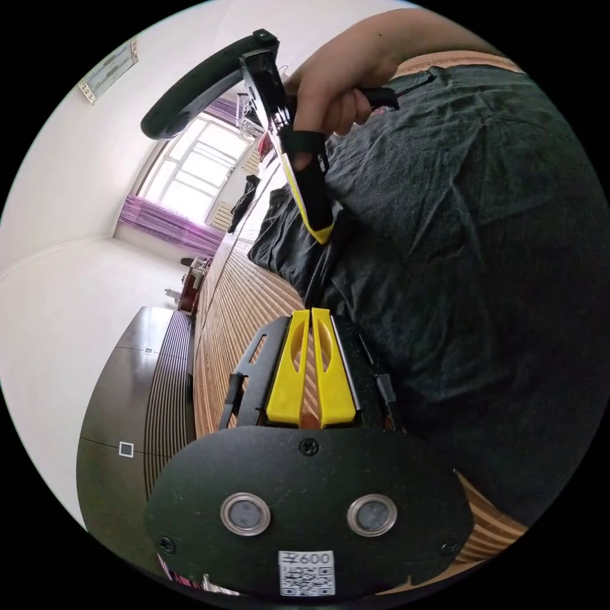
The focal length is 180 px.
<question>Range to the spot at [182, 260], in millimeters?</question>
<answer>4289</answer>
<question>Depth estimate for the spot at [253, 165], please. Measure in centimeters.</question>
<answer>410.5</answer>
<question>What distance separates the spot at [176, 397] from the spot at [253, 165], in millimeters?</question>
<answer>5845</answer>
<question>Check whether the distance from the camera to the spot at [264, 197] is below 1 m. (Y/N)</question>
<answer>Y</answer>
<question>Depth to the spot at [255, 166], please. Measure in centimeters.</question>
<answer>413.3</answer>
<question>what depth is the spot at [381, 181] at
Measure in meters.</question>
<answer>0.207</answer>
